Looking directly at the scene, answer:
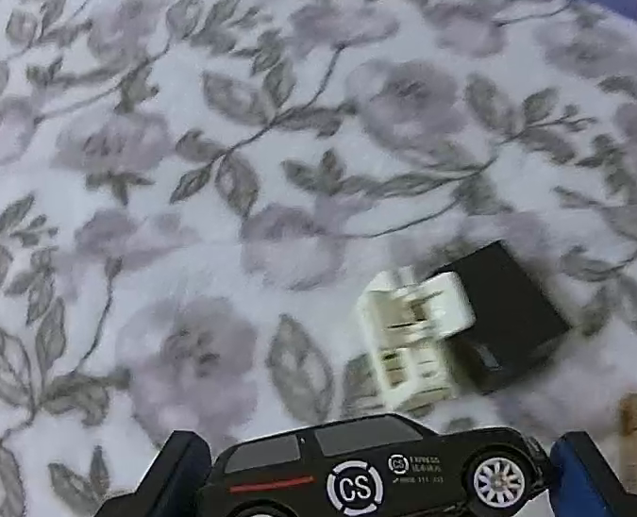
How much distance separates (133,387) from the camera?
0.799 feet

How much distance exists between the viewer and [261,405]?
0.777 ft

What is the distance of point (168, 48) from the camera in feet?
1.169

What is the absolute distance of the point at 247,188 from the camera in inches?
11.58

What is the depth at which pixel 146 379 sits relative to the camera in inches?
9.65

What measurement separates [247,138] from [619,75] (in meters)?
0.240

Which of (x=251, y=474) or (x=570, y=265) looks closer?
(x=251, y=474)

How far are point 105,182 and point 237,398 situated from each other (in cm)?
14.4

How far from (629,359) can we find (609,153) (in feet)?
0.407

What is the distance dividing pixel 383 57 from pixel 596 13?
0.563 ft

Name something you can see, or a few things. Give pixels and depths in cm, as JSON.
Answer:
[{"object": "floral tablecloth", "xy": [48, 168], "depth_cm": 31.1}, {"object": "toy car", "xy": [367, 494], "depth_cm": 9.5}]

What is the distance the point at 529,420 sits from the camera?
0.745ft

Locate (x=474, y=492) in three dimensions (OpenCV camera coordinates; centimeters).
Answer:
(2.7, 4.2, 9.5)

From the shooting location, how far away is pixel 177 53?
353mm

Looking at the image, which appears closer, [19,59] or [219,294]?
[219,294]

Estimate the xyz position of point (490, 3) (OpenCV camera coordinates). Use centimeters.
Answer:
(11.6, -18.1, 36.7)

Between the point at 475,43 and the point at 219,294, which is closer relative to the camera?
the point at 219,294

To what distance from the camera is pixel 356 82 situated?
32.9 cm
